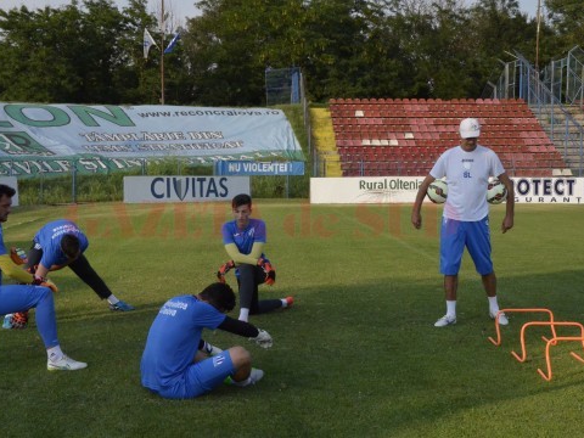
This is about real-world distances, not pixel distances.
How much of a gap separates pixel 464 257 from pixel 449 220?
5.65 m

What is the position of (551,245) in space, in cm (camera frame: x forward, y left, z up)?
(1495, -536, -54)

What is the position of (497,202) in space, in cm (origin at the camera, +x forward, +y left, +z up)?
(879, -250, 20)

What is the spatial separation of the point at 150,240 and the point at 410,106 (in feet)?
96.1

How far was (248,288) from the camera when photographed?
26.2 feet

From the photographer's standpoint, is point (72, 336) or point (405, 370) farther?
point (72, 336)

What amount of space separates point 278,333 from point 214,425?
2.62 meters

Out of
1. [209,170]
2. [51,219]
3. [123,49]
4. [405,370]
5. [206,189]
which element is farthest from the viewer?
[123,49]

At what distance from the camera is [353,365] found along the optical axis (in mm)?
6173

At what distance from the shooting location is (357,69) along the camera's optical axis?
54136 millimetres

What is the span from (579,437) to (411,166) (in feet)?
104

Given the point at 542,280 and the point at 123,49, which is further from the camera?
the point at 123,49

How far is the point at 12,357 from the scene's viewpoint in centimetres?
657

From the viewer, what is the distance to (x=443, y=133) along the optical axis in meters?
40.4

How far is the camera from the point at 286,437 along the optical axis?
4.60 m

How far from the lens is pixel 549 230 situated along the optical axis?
18105mm

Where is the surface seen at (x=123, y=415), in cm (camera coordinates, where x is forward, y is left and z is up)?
(497, 119, -139)

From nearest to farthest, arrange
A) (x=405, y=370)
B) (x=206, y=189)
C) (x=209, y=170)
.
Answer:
(x=405, y=370) → (x=206, y=189) → (x=209, y=170)

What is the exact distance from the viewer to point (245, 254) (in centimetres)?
820

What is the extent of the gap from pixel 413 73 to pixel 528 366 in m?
54.7

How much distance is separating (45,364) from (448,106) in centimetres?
3872

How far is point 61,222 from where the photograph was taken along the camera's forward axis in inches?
315
